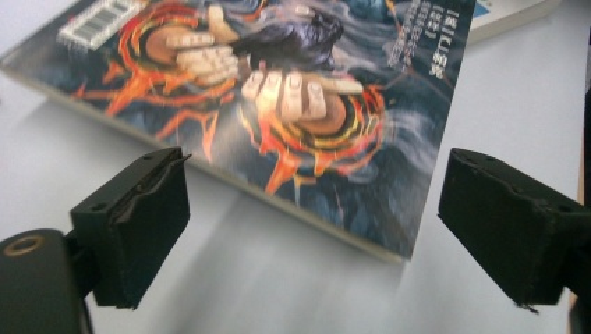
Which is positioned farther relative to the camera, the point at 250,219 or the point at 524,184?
the point at 250,219

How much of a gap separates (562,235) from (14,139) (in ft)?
0.654

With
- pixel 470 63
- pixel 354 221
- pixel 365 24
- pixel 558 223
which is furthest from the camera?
pixel 470 63

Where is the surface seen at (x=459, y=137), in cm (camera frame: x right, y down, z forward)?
(9.0, -1.6, 16.5)

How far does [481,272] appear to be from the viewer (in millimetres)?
133

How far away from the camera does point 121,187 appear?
7.1cm

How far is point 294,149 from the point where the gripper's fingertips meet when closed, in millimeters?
14

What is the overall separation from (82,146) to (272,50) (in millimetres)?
98

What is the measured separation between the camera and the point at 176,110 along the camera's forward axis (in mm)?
119

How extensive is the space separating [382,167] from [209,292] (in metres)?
0.085

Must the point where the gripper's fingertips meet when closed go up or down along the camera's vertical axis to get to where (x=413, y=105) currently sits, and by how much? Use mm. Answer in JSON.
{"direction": "up", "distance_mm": 24}

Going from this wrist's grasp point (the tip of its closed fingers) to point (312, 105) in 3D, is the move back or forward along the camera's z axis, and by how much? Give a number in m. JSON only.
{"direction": "forward", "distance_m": 0.025}

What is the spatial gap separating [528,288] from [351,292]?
6.7cm

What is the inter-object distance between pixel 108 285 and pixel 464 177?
0.095 m

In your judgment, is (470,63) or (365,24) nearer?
(365,24)

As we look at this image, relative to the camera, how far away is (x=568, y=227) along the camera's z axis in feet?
0.207

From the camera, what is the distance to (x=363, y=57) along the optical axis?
0.494 ft

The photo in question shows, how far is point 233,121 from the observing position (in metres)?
0.121

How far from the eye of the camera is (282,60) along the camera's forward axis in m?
0.141

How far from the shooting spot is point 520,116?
0.177 metres

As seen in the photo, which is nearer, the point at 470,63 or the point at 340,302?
the point at 340,302

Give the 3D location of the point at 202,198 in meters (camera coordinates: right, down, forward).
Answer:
(-0.041, 0.014, 0.134)

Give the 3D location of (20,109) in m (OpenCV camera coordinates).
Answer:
(-0.131, -0.027, 0.143)

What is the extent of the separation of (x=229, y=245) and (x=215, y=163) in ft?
0.121

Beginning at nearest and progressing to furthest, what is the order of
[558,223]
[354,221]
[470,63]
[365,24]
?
[558,223]
[354,221]
[365,24]
[470,63]

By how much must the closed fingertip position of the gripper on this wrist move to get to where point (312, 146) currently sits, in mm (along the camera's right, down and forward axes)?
(3, -3, 15)

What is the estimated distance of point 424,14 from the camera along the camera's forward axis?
0.173 metres
